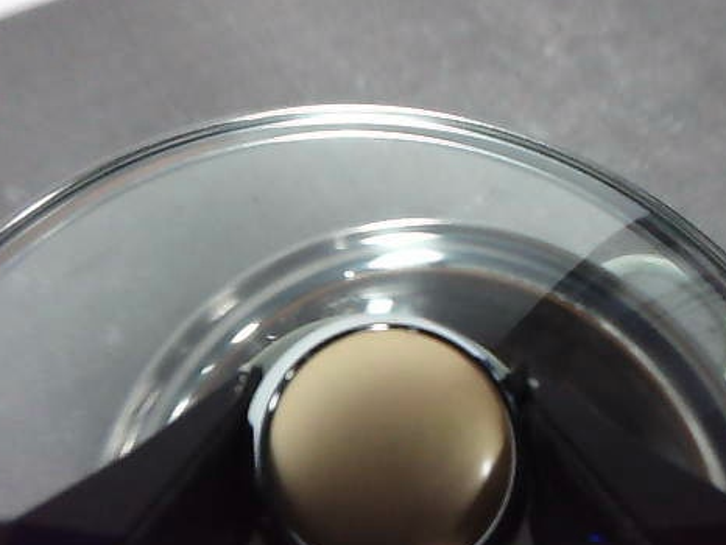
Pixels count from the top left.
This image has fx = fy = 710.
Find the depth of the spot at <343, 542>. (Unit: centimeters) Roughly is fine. Around 10 centimetres
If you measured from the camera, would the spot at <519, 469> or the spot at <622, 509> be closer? The spot at <622, 509>
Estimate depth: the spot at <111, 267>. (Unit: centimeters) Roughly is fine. Around 18 centimetres
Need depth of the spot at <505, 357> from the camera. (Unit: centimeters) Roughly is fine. Around 17 centimetres
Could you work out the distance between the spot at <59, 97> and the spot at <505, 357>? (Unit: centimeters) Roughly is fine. Around 51 centimetres
